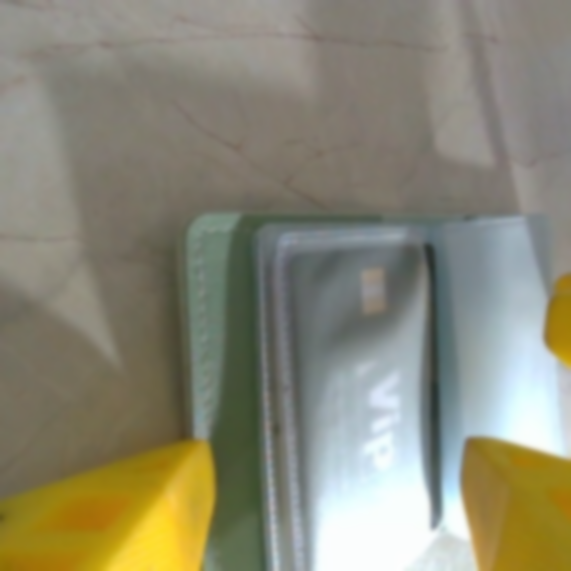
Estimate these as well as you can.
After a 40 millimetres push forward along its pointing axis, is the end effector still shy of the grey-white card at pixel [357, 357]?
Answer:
No.
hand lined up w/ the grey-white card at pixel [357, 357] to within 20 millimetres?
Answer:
Yes.
